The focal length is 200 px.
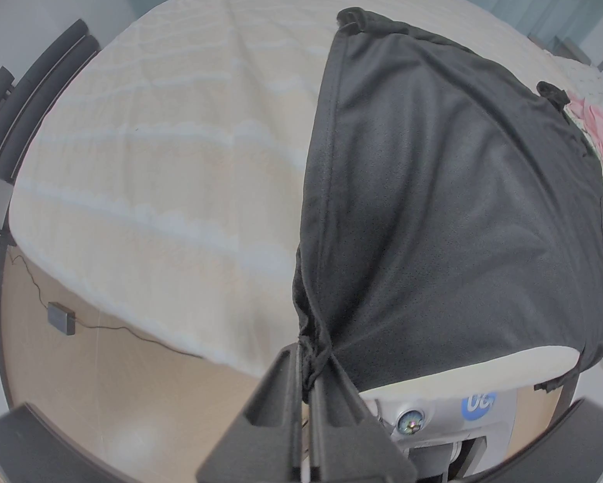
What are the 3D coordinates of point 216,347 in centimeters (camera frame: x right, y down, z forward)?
(-5.4, 6.7, 11.3)

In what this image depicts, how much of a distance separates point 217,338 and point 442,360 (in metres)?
0.148

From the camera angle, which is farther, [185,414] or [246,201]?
[185,414]

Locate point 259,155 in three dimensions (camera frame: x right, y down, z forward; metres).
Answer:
(-0.029, -0.059, 0.130)

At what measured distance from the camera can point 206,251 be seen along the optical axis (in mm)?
118

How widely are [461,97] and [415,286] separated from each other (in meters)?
0.179

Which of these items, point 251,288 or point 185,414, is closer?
point 251,288

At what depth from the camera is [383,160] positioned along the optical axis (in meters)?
0.118

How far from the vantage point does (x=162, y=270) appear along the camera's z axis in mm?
117

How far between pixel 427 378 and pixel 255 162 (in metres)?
0.186

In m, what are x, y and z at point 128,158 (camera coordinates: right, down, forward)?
(-0.152, -0.074, 0.136)

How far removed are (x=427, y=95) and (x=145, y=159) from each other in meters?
0.242

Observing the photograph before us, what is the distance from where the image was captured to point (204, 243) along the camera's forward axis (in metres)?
0.119

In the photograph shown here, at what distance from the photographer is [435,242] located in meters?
0.112

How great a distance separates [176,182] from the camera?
0.421ft

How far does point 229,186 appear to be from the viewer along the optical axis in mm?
126

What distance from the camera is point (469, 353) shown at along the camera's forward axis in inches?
4.03

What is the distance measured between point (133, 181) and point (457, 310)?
0.257 metres

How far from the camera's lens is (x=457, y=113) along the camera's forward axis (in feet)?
0.413

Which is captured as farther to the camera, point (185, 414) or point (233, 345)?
point (185, 414)

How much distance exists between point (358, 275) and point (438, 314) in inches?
2.41
